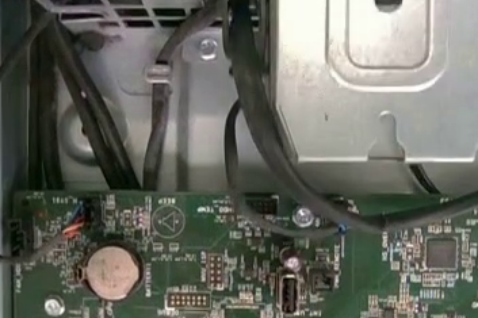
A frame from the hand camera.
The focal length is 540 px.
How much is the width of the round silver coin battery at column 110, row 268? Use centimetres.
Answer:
2.1cm
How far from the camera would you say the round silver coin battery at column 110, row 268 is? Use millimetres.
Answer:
199mm
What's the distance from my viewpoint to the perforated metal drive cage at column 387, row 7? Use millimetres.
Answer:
117mm
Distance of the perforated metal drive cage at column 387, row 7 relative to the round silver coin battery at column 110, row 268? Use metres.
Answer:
0.130m
